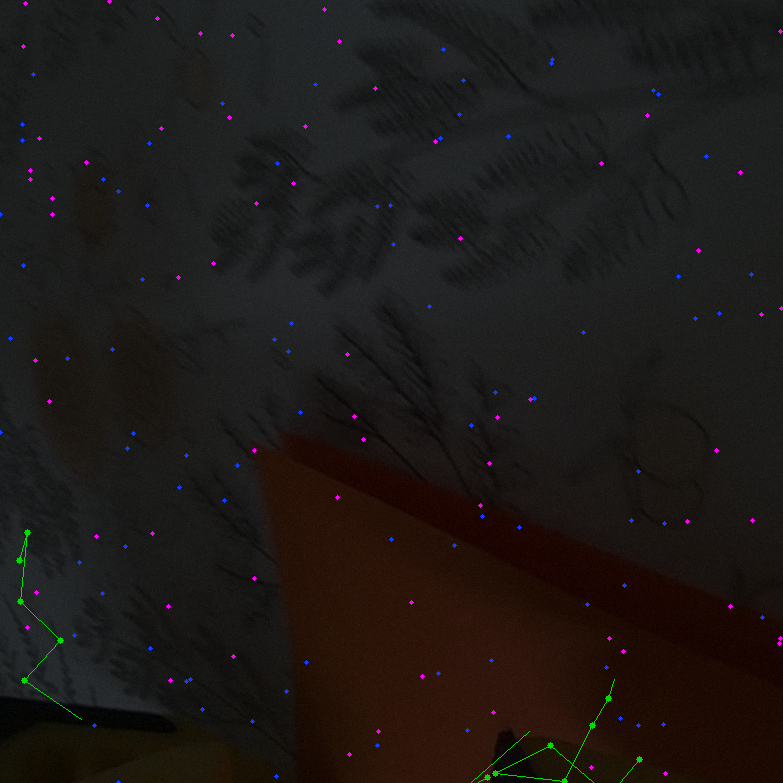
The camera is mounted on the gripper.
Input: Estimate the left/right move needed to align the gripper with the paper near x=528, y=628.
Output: right by 2.1 cm
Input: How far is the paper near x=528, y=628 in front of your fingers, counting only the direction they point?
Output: 2.0 cm
